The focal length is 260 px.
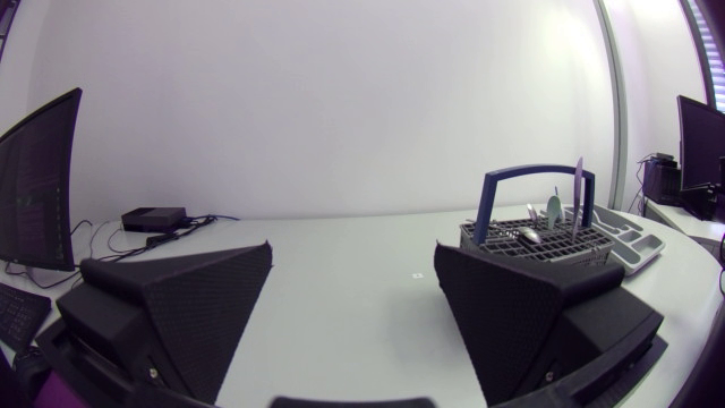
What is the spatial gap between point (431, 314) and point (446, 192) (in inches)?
21.94

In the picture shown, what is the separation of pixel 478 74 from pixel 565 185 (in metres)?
0.656

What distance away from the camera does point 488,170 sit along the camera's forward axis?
0.819 metres

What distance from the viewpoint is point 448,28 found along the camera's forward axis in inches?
28.13

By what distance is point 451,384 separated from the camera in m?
0.199

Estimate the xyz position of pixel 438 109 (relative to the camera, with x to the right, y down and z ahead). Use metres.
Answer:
(0.279, -0.244, 0.768)

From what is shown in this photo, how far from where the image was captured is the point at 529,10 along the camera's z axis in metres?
0.701

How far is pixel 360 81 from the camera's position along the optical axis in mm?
738

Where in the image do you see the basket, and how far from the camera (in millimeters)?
(544, 240), 267 millimeters

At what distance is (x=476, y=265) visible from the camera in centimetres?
6.6

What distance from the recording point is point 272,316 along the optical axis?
13.17 inches

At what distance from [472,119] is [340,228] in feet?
1.844

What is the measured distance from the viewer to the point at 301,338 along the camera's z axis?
0.292 m

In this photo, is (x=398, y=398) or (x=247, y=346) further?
(x=247, y=346)

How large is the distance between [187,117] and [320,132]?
0.467m

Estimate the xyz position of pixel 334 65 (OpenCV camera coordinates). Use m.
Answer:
(-0.053, -0.366, 0.723)

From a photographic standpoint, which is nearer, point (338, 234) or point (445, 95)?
point (338, 234)
